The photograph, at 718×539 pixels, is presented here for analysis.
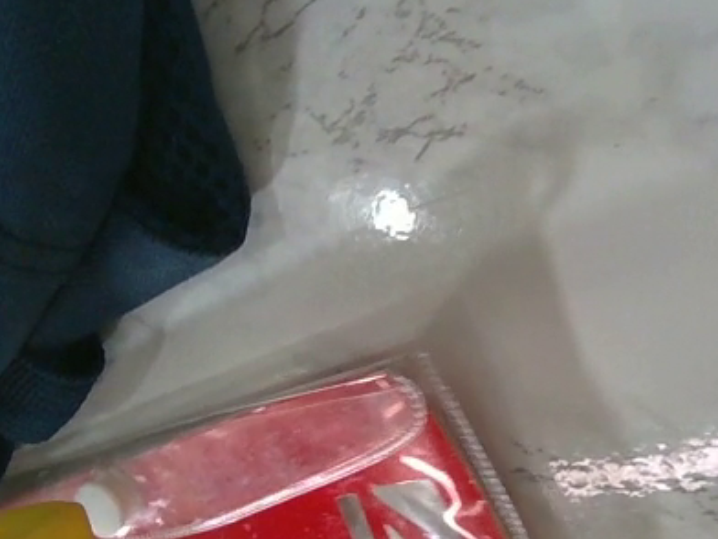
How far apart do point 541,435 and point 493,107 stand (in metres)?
0.047

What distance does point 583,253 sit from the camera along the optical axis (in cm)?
9.2

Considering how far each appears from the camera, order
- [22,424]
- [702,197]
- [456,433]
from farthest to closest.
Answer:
1. [22,424]
2. [456,433]
3. [702,197]

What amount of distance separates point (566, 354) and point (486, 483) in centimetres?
2.5

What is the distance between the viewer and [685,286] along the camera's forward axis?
0.279 ft

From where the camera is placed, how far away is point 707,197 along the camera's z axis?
0.081 meters

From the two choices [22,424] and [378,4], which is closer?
[378,4]

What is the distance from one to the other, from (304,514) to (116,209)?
0.058 meters

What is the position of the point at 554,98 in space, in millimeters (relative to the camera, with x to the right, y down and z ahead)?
(25, -22, 89)

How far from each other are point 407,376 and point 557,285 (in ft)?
0.100

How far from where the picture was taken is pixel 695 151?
0.080 metres

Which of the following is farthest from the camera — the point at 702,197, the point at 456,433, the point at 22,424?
the point at 22,424

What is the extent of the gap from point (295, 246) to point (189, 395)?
0.146ft

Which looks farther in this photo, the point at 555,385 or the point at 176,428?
the point at 176,428

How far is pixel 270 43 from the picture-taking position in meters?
0.112

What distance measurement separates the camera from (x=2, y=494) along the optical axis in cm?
19.8

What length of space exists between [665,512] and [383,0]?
80 millimetres

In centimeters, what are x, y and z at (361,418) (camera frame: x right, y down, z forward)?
(0.1, 2.3, 11.4)

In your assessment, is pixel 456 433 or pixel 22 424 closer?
pixel 456 433

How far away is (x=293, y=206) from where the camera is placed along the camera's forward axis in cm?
11.8

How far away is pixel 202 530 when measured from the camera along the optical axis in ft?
0.460

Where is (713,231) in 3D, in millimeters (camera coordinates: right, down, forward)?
(42, -4, 82)

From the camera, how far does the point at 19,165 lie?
0.105 meters
